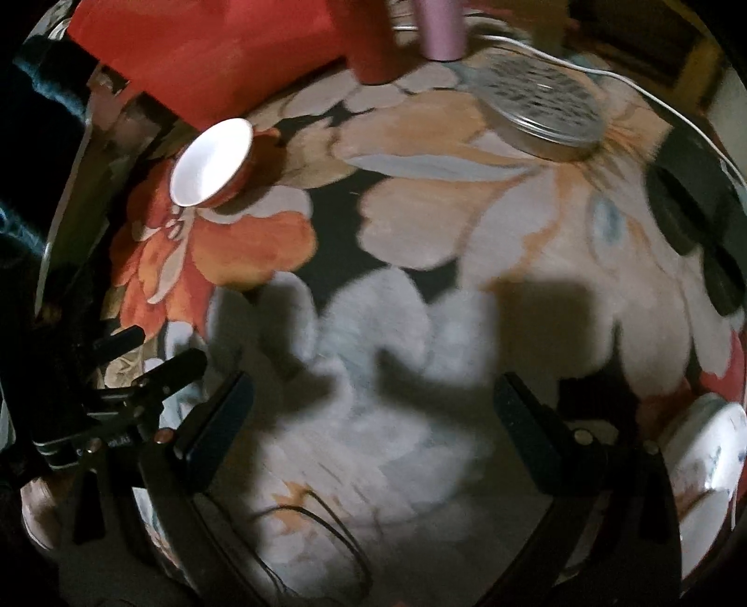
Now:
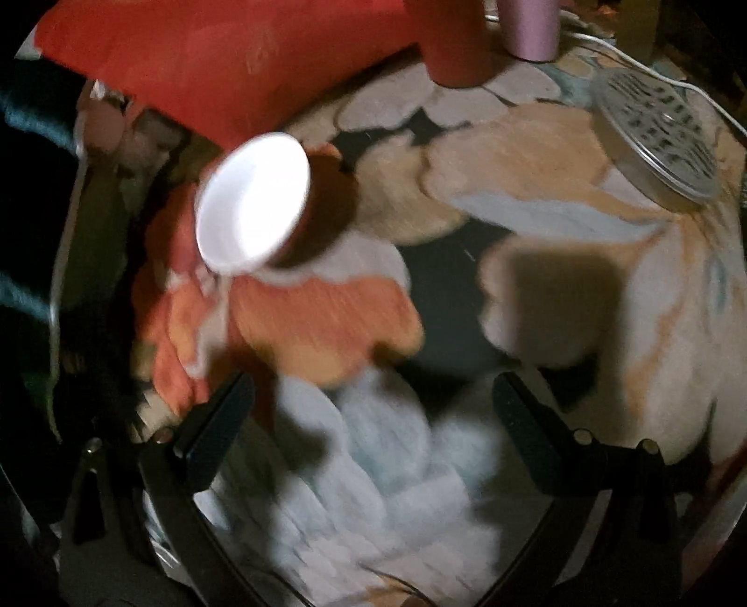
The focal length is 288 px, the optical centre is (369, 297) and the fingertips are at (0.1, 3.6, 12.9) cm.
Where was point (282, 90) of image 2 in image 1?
[245, 89]
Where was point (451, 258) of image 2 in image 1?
[341, 196]
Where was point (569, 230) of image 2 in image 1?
[436, 174]
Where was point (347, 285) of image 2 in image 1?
[269, 218]
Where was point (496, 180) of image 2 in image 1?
[382, 144]
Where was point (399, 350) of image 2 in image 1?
[299, 259]
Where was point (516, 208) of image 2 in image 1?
[394, 162]
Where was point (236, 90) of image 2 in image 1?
[211, 88]
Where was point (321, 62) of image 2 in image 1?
[274, 70]
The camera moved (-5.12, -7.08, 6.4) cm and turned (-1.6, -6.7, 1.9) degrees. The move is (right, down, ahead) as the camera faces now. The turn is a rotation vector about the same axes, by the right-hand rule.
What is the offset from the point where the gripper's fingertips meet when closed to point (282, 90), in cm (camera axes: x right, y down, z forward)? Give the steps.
In image 1: (245, 89)
Lens distortion: too large to triangulate
Depth by eye ≈ 20.6 cm
Right of the camera ≈ -8.0 cm
Down from the camera ≈ -19.1 cm
Offset = (right, down, depth) − fingertips = (-8.0, -19.1, 20.6) − (0.1, 3.6, 12.9) = (-8.1, -22.7, 7.7) cm
If I closed now, would that point be between the fingertips? no
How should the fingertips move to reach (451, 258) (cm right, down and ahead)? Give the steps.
In image 1: (341, 196)
Lens distortion: small
With the camera's turn undone = (341, 196) rotated by (1.6, 6.7, -1.9) degrees = (371, 188)
Disparity in x = 371 − 451 = -80 px
Pixels from centre = 371 − 369 = 2 px
Depth = (focal length × move right − pixels from centre × move ahead) / disparity = (288 × (-5.12) − 2 × 6.4) / (-80) = (-1474.56 − 12.8) / (-80) = -1487.36 / (-80) = 18.6 cm
Right of the camera ≈ 5.5 cm
Down from the camera ≈ -2.6 cm
Offset = (right, down, depth) − fingertips = (5.5, -2.6, 18.6) − (0.1, 3.6, 12.9) = (5.4, -6.2, 5.7) cm
If I closed now, would that point be between the fingertips? no
